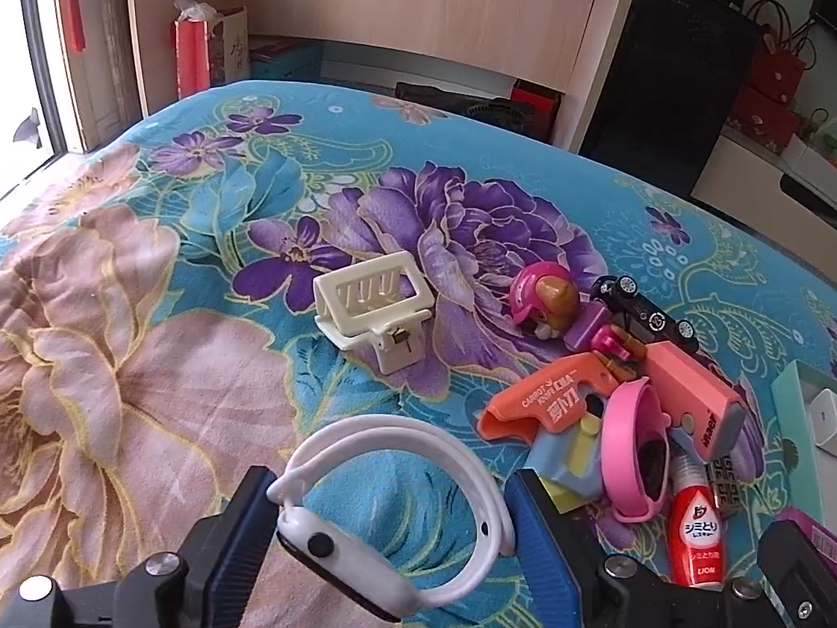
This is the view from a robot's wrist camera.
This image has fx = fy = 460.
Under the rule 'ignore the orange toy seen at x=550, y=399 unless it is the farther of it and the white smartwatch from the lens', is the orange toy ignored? no
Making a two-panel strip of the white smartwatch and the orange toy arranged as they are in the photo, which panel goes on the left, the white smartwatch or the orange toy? the white smartwatch
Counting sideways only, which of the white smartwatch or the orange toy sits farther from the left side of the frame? the orange toy
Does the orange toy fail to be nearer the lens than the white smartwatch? yes
